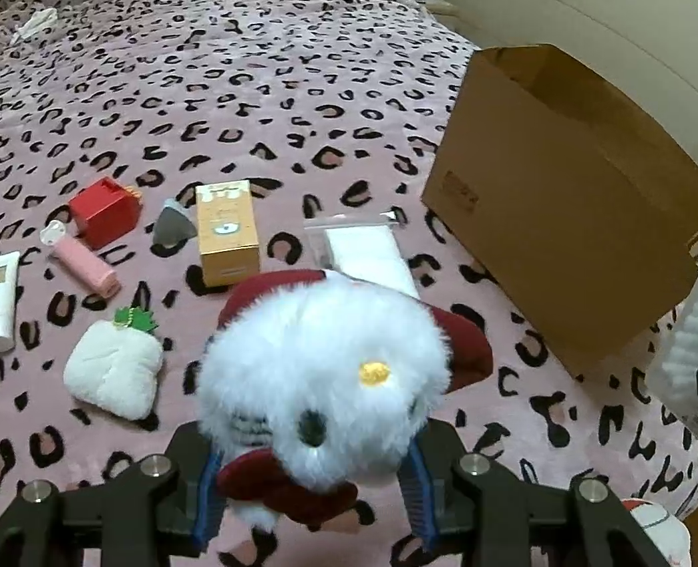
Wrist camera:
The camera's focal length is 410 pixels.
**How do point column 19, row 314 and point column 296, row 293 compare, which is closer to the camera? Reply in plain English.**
Point column 296, row 293, I think.

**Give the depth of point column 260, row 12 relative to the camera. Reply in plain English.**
Looks like 797 millimeters.

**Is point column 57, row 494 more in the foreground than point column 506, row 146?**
yep

